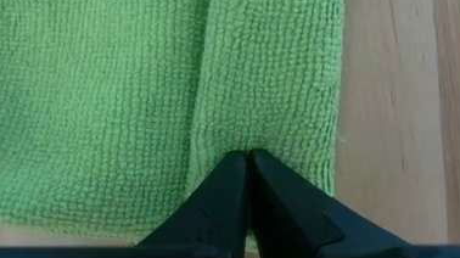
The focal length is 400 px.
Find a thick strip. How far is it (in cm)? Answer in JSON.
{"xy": [275, 48], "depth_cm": 10.5}
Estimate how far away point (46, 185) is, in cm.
11.3
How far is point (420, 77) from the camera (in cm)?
10.7
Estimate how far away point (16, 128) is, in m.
0.120
